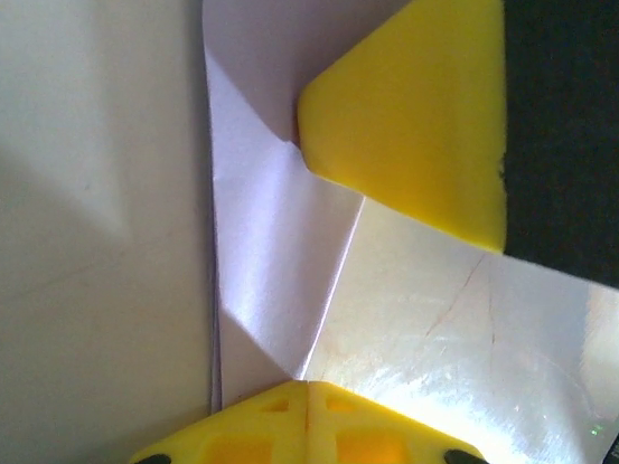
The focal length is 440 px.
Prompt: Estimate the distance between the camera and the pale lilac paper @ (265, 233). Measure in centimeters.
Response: As far as I can tell, the pale lilac paper @ (265, 233) is 8.1 cm from the camera.

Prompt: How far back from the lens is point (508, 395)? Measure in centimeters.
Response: From where the picture was taken, point (508, 395) is about 17.4 cm away.

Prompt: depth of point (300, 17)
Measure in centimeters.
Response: Point (300, 17) appears at a camera distance of 7.8 cm.

